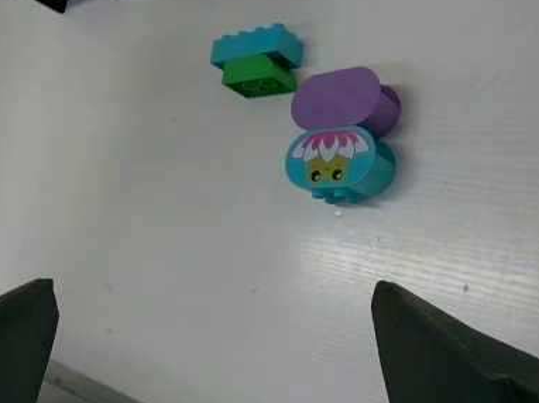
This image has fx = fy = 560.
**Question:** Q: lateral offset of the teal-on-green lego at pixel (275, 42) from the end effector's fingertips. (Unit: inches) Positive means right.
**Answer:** 1.3

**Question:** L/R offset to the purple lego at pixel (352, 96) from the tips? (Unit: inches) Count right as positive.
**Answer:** 3.0

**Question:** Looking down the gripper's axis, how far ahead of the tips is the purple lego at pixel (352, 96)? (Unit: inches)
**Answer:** 7.7

